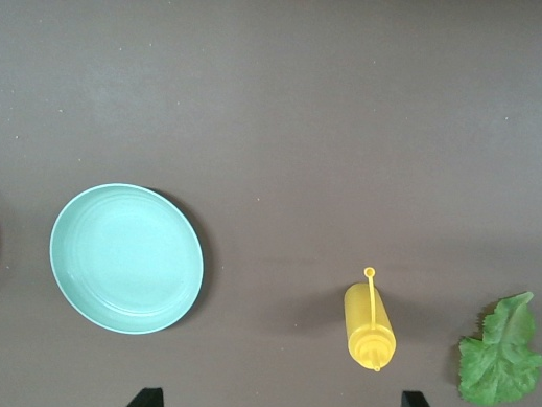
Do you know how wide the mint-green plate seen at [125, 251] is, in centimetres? About 20.0 cm.
